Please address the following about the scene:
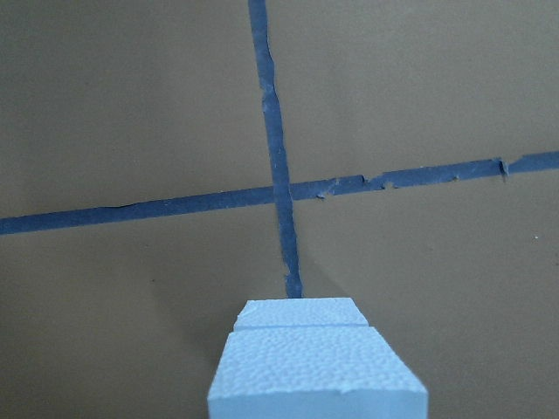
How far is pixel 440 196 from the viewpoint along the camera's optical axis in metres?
0.232

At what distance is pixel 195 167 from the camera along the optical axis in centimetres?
23.8

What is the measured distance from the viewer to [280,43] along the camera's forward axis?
0.236m

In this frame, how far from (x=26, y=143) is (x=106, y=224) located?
0.227ft

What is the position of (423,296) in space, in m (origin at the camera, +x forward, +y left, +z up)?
(0.232, -0.082, -0.048)

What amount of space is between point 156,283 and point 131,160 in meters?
0.074

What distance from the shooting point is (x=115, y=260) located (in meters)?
0.240

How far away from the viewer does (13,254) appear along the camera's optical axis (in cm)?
24.2

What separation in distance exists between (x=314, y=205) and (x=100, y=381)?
163mm

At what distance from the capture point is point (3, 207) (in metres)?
0.242

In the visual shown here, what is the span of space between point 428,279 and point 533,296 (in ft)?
0.195

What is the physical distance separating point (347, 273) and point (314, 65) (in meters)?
0.122

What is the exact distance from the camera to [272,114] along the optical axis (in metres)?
0.236

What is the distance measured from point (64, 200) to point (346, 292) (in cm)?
17.5

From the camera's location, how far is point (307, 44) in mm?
235

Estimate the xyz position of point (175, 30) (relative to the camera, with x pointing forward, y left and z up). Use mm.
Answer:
(238, 61, 106)

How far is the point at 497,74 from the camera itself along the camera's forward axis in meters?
0.230

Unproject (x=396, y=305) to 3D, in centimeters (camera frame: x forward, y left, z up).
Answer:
(23.3, -6.7, -5.4)
